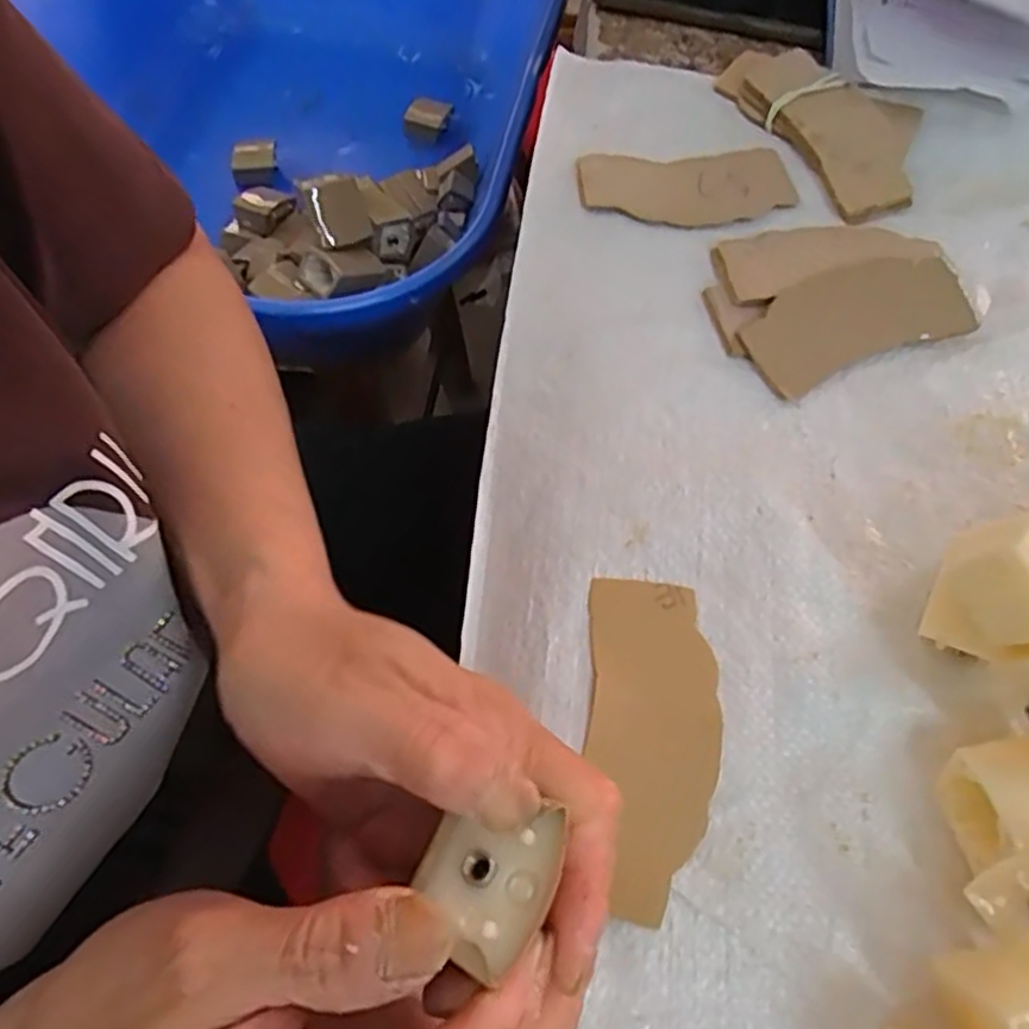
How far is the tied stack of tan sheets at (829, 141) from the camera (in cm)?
42.1
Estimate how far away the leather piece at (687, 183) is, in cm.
39.0
